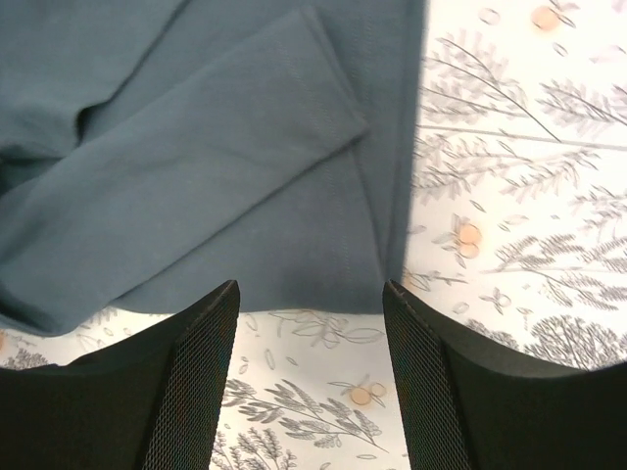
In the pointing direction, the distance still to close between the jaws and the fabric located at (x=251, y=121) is 96 mm.
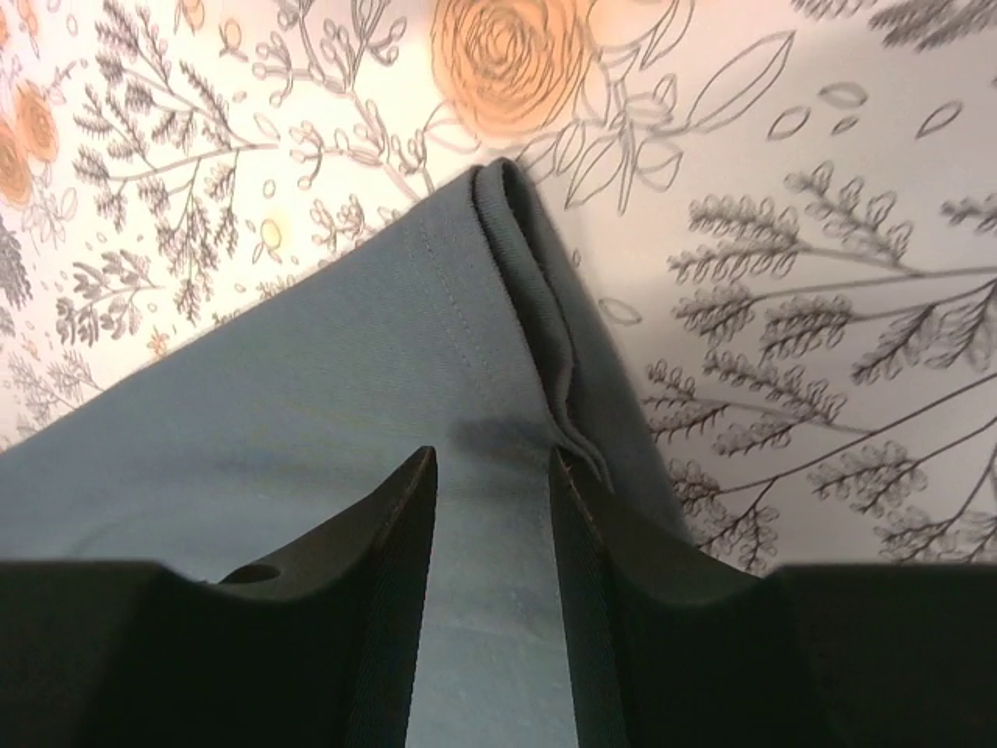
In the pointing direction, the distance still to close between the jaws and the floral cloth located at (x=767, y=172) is 17 mm.
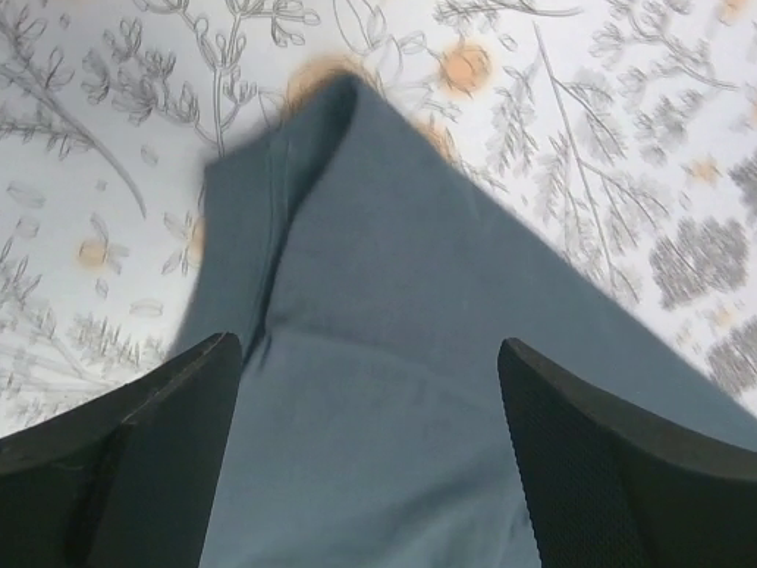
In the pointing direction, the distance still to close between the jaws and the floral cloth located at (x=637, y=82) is 147 mm.
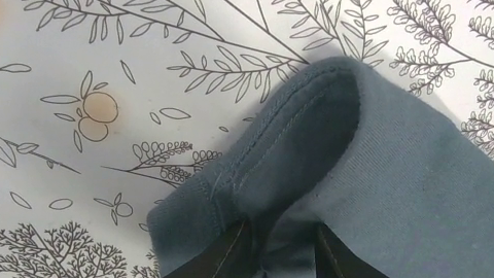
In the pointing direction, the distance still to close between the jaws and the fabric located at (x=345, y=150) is 17 mm.
